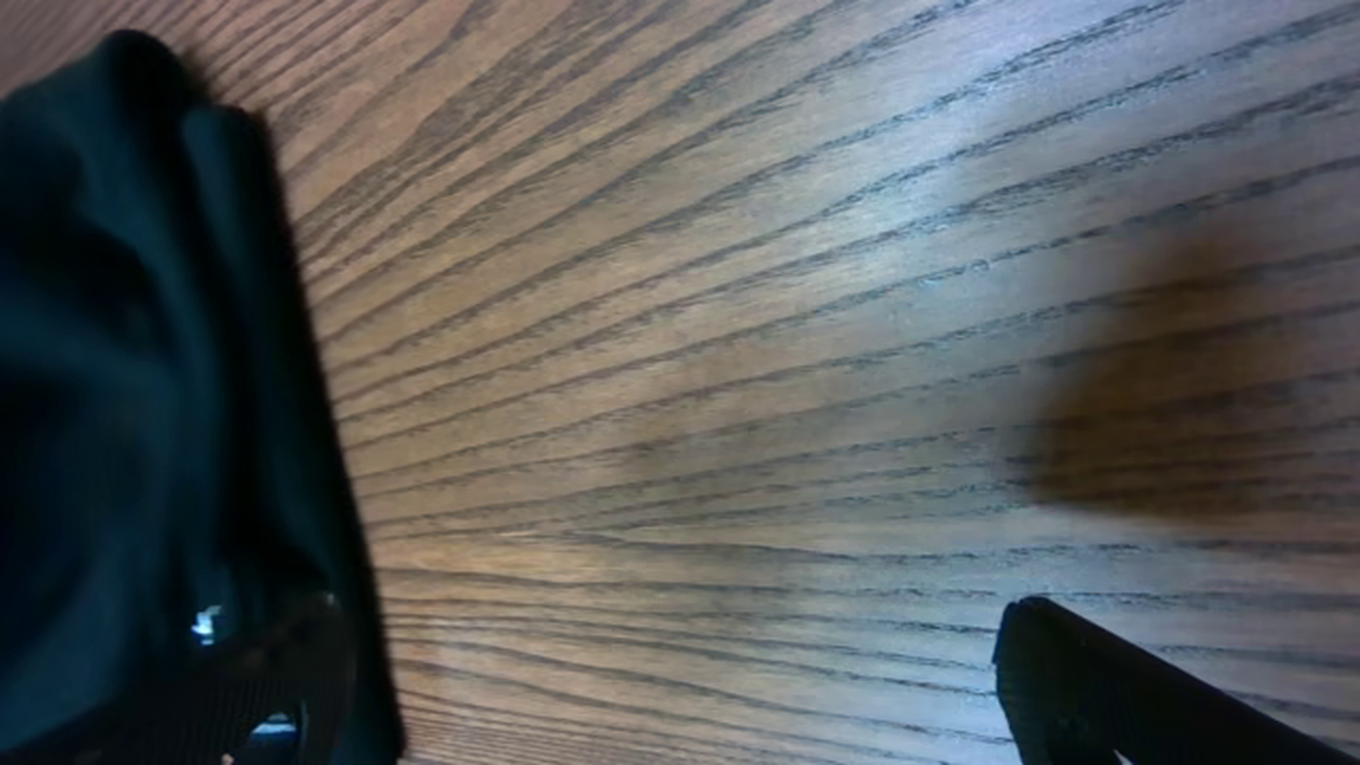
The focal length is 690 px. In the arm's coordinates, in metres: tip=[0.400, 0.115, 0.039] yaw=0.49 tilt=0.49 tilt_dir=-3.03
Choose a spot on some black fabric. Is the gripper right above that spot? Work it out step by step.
Black fabric: pixel (177, 506)
Where the gripper would land: (781, 501)
Error right in the picture ≈ -0.182 m
Error up in the picture ≈ -0.033 m
Picture right, in the arm's axes = (cos(yaw), sin(yaw)) = (cos(0.49), sin(0.49)) = (0.882, 0.471)
Picture up, in the arm's axes = (-sin(yaw), cos(yaw)) = (-0.471, 0.882)
Move = error right × picture right + error up × picture up = -0.182 × (0.882, 0.471) + (-0.033) × (-0.471, 0.882) = (-0.145, -0.115) m
New position = tip + move = (0.400, 0.115) + (-0.145, -0.115) = (0.255, 0.000) m
Length of the move = √((-0.145)² + (-0.115)²) = 0.185 m
Lined up (within 0.02 m)? 0.185 ≥ 0.02, so no
